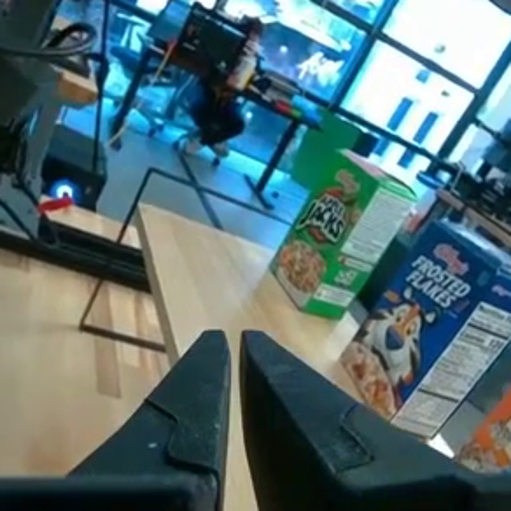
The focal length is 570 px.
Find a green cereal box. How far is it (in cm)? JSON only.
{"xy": [359, 205], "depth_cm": 42.9}
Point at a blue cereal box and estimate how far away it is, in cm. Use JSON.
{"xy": [464, 296], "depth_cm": 32.9}
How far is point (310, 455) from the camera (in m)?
0.064
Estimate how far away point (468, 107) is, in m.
4.844
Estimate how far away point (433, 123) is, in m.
4.898
